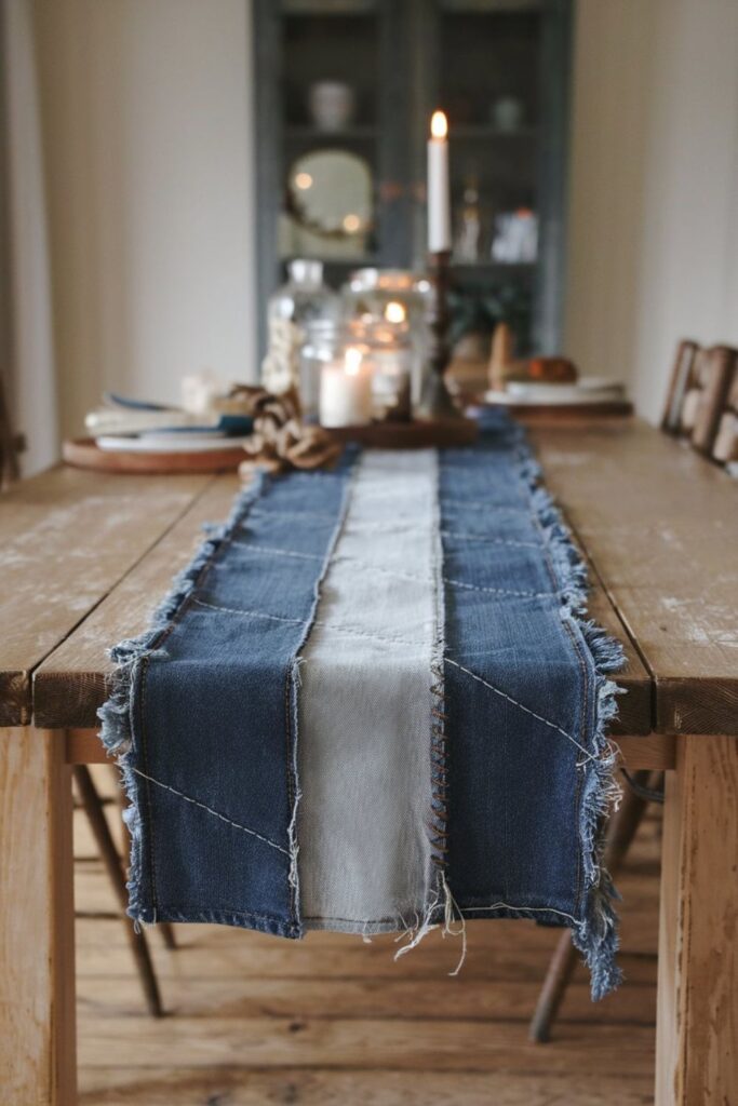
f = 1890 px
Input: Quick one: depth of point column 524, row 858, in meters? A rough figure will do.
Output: 1.6 meters
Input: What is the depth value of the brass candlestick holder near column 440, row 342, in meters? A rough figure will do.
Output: 2.6 meters
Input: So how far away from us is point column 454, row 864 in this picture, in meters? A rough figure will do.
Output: 1.7 meters
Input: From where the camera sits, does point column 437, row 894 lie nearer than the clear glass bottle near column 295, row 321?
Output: Yes
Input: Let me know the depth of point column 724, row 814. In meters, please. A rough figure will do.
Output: 1.7 meters
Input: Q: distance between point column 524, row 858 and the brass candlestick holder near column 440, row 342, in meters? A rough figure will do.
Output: 1.1 meters
